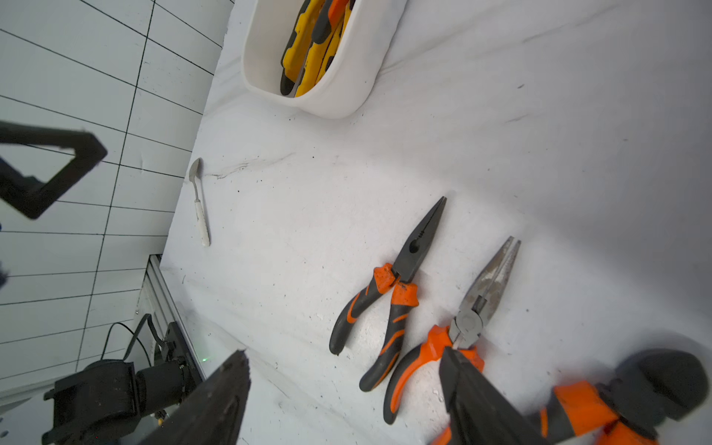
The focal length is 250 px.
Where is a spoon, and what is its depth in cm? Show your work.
Position in the image: (201, 218)
Endpoints: (194, 161), (203, 245)
Span in pixels = √((203 − 194)² + (245 − 161)²) = 84 px
Actual span ≈ 16.1 cm
Depth = focal length × actual span / span in pixels = 250 × 16.1 / 84 = 47.9 cm
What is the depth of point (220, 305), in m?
0.39
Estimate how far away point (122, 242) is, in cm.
54.9
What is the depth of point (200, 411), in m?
0.07
